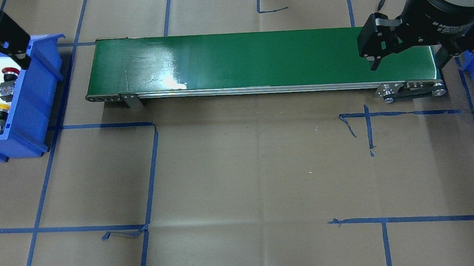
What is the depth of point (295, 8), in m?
1.015
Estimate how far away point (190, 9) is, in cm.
103.3
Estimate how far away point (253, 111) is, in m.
0.899
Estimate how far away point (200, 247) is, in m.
0.774
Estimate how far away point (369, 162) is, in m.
0.830
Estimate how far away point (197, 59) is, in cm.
88.0
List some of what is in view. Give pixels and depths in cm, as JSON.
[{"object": "red mushroom push button", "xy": [10, 74], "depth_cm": 90.0}]
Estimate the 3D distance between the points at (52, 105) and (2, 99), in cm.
11.4
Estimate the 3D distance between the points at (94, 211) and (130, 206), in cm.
7.4
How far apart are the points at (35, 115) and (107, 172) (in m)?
0.202
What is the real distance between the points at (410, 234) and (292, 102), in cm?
37.9
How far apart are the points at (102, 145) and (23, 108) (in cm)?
17.6
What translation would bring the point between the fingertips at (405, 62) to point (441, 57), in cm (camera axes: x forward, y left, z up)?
-1.5, -4.3, 0.5
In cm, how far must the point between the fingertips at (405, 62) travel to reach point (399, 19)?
10.3
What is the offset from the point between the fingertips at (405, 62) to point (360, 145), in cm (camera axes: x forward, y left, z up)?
30.6, -2.2, -13.4
